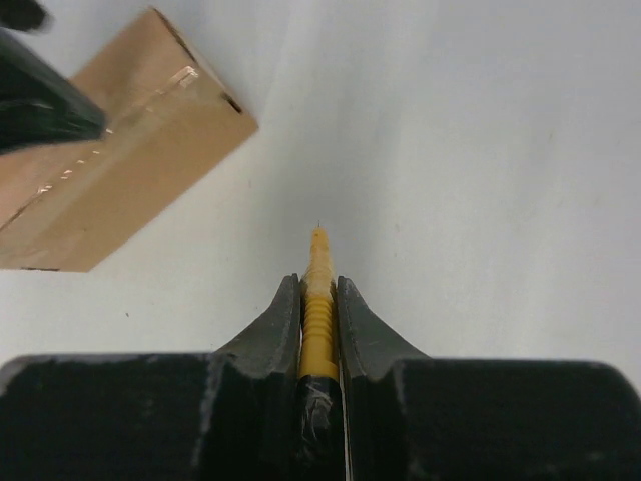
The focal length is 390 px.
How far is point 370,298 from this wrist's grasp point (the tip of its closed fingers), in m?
0.135

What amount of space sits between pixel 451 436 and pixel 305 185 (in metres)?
0.268

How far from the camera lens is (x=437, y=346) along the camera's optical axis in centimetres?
26.5

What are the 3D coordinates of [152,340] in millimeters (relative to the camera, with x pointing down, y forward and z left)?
(79, 302, 125)

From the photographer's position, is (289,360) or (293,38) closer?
(289,360)

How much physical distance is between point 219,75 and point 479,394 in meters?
0.331

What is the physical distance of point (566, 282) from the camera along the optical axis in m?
0.257

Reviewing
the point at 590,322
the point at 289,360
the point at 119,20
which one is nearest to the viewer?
the point at 289,360

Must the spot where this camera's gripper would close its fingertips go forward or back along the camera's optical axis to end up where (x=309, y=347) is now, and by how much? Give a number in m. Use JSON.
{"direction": "back", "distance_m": 0.047}

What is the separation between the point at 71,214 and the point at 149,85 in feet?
0.319

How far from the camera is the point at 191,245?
0.306 metres

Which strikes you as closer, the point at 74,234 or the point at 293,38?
the point at 74,234

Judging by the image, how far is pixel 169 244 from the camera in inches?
12.17

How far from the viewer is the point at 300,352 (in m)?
0.103

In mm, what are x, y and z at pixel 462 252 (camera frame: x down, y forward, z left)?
(11, 270, -97)

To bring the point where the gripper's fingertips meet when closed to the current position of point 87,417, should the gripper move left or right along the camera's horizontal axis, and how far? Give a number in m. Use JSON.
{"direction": "left", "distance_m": 0.019}

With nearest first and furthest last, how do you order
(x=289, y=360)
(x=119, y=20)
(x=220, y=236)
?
(x=289, y=360) → (x=220, y=236) → (x=119, y=20)

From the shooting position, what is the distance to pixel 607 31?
0.899ft

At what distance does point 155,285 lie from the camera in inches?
12.09

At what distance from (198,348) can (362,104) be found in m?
0.216

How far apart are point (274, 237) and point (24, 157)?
0.155m

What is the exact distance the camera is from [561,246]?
26.1 centimetres

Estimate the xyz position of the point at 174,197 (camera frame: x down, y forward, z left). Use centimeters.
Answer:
(-2.8, 30.8, 11.0)

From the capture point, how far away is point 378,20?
303 millimetres

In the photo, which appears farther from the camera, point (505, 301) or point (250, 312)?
point (250, 312)

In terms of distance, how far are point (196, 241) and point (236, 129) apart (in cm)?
8.8

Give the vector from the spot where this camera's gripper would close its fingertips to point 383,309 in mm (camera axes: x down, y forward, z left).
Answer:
(34, 125, -45)
